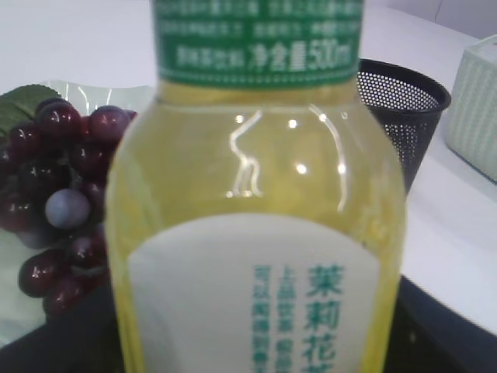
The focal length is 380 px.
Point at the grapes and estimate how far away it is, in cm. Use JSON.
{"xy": [54, 210], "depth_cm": 16.7}
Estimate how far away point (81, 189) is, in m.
0.181
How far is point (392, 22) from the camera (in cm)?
84.8
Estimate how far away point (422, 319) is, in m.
0.079
